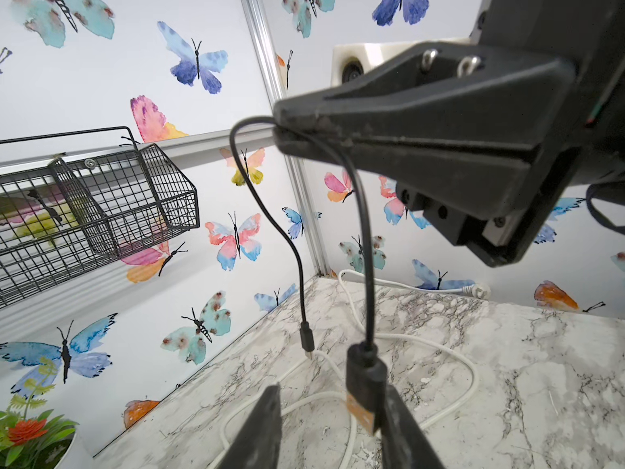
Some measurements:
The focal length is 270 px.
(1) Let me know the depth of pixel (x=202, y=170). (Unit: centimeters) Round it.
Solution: 59cm
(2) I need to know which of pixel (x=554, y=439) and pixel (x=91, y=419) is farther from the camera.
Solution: Pixel (x=91, y=419)
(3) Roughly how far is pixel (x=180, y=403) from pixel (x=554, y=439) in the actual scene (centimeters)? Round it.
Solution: 52cm
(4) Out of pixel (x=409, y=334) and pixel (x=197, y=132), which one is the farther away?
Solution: Pixel (x=197, y=132)
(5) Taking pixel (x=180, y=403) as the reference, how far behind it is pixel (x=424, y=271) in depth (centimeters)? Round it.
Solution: 16cm
